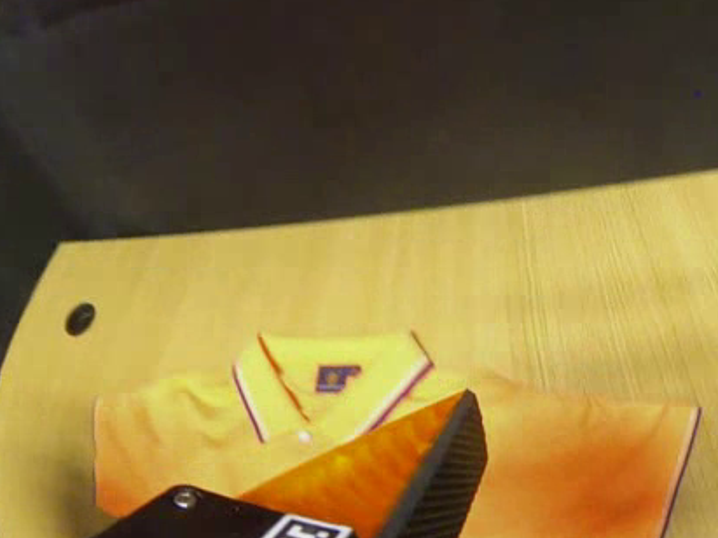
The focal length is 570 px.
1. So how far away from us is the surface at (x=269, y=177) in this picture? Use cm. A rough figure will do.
57
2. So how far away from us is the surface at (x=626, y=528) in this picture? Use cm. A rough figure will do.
28
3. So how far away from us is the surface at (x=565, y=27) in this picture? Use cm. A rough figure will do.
35
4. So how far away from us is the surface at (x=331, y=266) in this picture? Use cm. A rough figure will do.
55
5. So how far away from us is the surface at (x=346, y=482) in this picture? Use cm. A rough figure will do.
12
